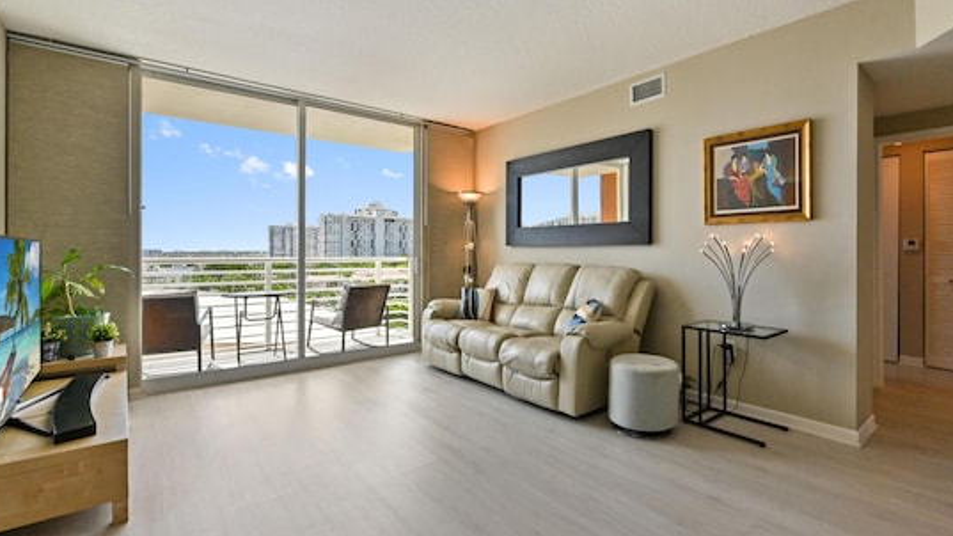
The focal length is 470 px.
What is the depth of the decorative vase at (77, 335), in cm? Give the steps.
Endpoints: (51, 320), (109, 320)
Real span ≈ 35.6 cm
Span in pixels = 109 - 51 = 58 px
Depth = focal length × real span / span in pixels = 470 × 35.6 / 58 = 288.5 cm
